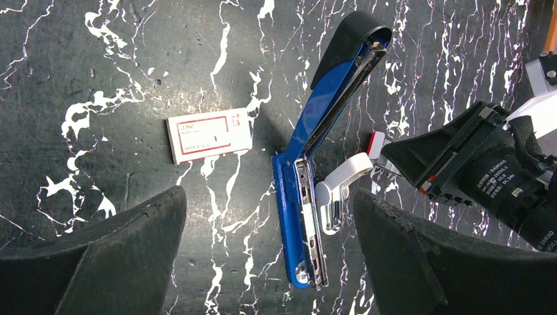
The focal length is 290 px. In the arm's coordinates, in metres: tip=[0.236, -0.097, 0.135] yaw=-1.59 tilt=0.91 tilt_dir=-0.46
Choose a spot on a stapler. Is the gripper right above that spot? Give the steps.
Stapler: at (356, 48)
Spot straight below the gripper: (204, 170)
Gap right in the picture ≈ 0.060 m
Gap up in the picture ≈ 0.084 m
Picture right, in the arm's axes = (cos(yaw), sin(yaw)) = (cos(-1.59), sin(-1.59)) = (-0.019, -1.000)
Picture up, in the arm's axes = (-sin(yaw), cos(yaw)) = (1.000, -0.019)
Move = gap right × picture right + gap up × picture up = 0.060 × (-0.019, -1.000) + 0.084 × (1.000, -0.019) = (0.083, -0.062) m
Target = tip + move = (0.236, -0.097) + (0.083, -0.062) = (0.319, -0.159) m
Distance to move = √(0.083² + (-0.062)²) = 0.104 m
Lined up (within 0.02 m)? 0.104 ≥ 0.02, so no
